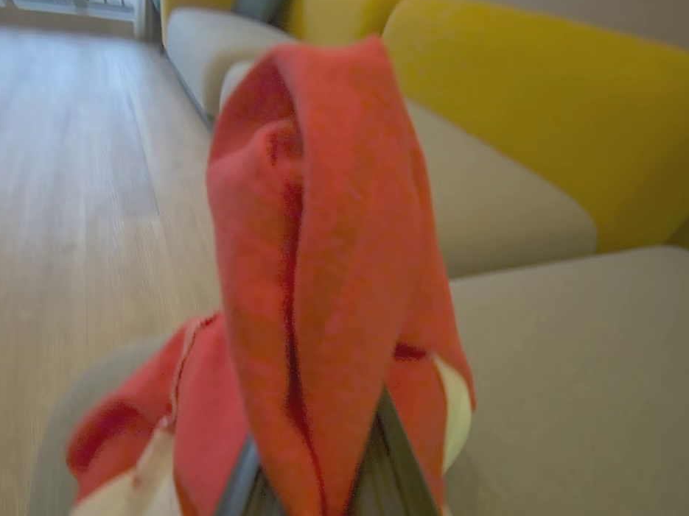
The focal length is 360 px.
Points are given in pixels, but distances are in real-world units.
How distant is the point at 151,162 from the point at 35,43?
1.886m

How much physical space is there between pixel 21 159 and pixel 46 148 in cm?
10.4

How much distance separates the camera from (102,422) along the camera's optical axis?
145 mm

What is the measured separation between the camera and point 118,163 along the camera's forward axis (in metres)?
1.210

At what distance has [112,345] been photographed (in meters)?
0.669

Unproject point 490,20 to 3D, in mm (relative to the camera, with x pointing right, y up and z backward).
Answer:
(445, 724, -1130)

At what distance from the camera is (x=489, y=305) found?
411mm

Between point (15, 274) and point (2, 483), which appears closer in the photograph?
point (2, 483)

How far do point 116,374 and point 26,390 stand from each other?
1.586 feet

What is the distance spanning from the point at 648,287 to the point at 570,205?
0.869 ft

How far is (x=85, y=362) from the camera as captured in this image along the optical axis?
62.8cm

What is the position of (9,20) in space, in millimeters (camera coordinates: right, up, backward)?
(-2441, 1737, -2437)

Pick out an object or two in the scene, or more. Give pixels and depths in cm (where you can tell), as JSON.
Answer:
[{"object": "red garment", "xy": [311, 213]}, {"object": "floor", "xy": [0, 176], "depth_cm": 101.5}, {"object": "grey seat", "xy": [628, 375], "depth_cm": 36.9}]

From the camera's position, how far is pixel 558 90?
96.1cm

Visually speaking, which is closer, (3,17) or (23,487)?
(23,487)

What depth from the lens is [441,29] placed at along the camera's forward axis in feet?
4.070

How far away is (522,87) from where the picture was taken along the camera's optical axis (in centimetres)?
103.2

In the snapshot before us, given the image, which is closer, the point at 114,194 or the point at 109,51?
the point at 114,194
